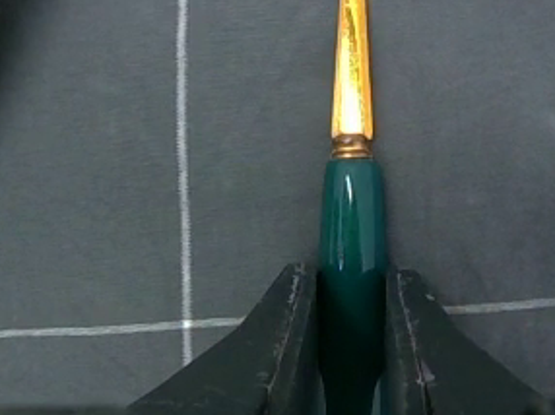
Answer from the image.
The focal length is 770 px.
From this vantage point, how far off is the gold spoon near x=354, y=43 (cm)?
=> Estimated at 14.7 centimeters.
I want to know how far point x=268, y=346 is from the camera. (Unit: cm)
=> About 10.0 centimeters.
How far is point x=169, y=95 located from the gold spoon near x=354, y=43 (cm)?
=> About 3.8 centimeters apart.
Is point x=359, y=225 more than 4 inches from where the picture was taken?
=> Yes.
